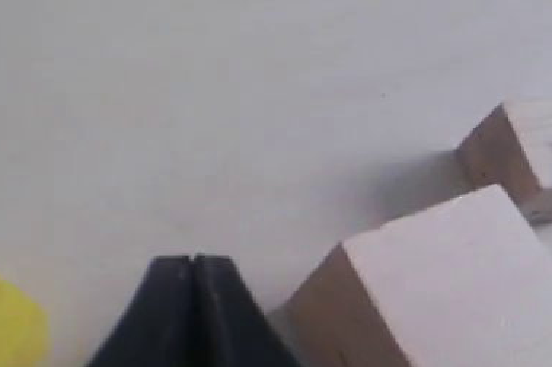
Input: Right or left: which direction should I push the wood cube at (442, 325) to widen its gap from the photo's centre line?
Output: right
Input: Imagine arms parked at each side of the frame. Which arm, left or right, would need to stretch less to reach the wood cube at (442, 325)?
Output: right
